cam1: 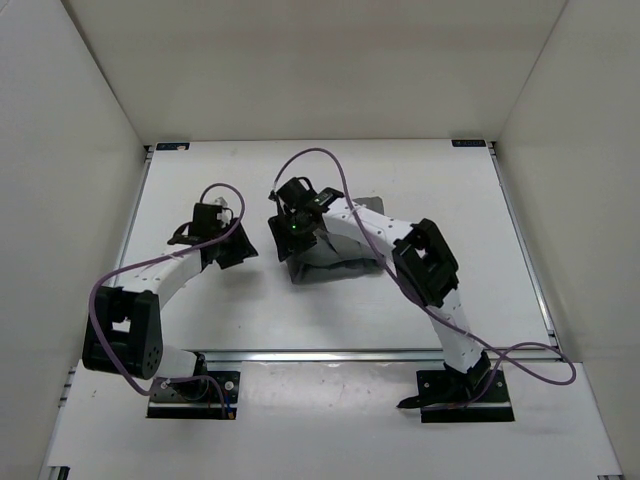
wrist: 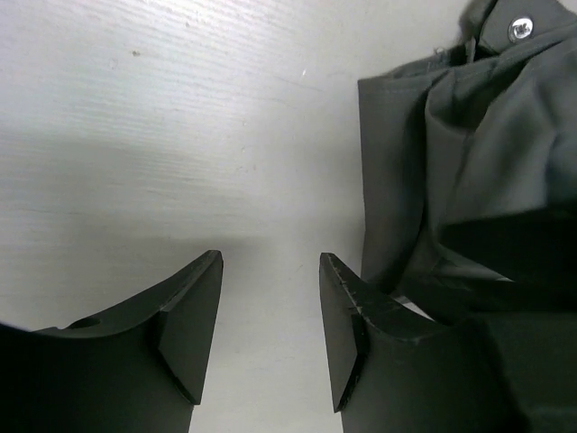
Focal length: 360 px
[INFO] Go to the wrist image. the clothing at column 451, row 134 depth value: 8.0 inches
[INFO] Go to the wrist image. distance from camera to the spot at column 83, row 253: 6.6 inches
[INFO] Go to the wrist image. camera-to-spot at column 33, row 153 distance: 5.7 inches
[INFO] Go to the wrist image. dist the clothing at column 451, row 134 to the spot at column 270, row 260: 5.1 inches
